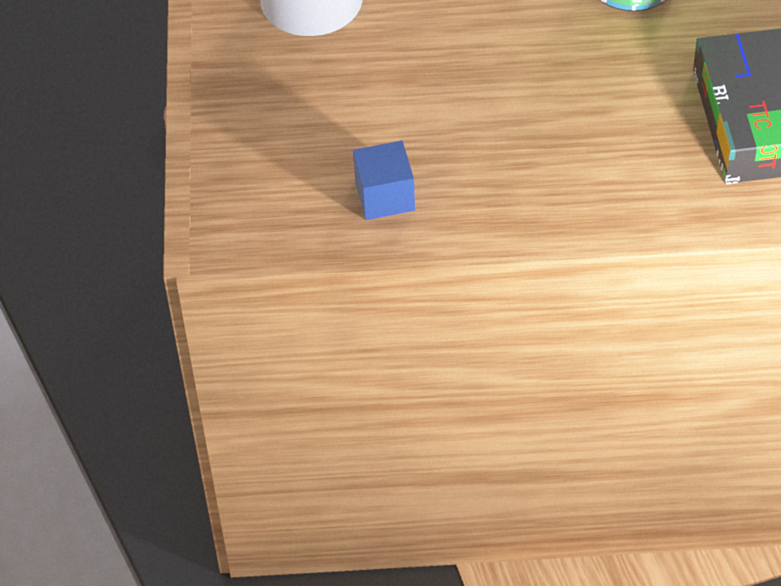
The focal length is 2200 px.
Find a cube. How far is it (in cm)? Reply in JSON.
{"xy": [384, 180], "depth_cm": 117.1}
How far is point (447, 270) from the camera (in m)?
1.173
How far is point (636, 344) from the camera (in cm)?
123.6
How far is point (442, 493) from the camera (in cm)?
135.5
